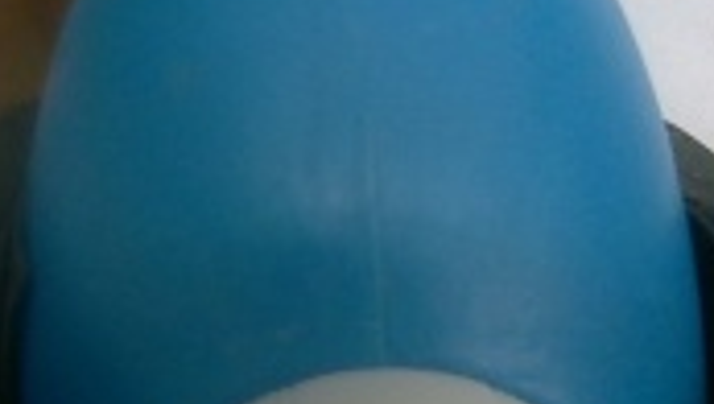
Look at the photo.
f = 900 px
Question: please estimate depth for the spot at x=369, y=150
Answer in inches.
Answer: 3 in

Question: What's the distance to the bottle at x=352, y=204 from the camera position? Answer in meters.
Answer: 0.07 m

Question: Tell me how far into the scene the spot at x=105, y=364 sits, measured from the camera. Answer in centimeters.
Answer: 7 cm

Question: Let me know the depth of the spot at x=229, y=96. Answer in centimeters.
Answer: 7 cm

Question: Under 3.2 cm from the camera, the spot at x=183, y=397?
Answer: No

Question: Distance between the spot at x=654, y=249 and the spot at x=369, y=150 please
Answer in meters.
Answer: 0.03 m

